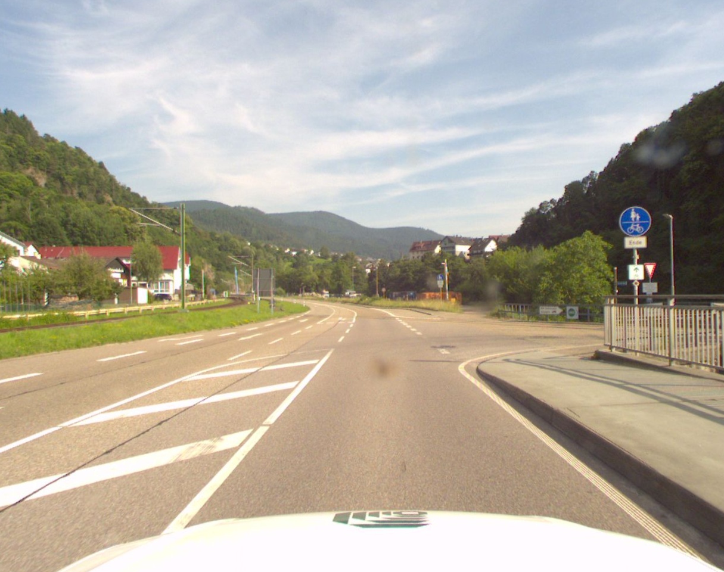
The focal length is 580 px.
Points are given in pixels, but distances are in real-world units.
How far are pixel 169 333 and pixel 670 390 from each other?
79.1 feet

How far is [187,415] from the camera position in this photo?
7.77 meters

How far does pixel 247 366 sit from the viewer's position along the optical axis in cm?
1350

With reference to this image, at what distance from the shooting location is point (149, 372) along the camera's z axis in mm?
12732

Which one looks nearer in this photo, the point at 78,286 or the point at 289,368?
the point at 289,368

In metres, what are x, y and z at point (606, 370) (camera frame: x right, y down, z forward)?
(4.18, 1.43, 9.79)

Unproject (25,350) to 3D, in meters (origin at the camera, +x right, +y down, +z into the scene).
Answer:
(-9.69, 1.82, 16.84)

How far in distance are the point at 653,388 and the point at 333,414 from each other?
4.31 metres

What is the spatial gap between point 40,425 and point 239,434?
268cm

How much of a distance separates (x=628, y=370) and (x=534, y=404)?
3.16 m

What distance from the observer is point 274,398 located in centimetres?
898

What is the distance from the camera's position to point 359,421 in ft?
23.3

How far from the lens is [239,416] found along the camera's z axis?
7.61 meters

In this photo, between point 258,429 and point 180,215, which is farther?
point 180,215

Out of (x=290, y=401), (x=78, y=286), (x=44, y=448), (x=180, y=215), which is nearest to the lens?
(x=44, y=448)

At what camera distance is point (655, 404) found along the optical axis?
6.64 metres

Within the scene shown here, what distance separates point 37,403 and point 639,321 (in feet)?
35.1

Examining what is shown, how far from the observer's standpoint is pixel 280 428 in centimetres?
677

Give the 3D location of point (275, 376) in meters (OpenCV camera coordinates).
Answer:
(-1.72, 1.77, 11.50)

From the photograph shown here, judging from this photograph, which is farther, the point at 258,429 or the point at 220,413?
the point at 220,413

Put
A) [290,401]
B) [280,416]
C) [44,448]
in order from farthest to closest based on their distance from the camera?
[290,401]
[280,416]
[44,448]

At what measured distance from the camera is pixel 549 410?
689 cm

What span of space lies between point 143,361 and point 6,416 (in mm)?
7282
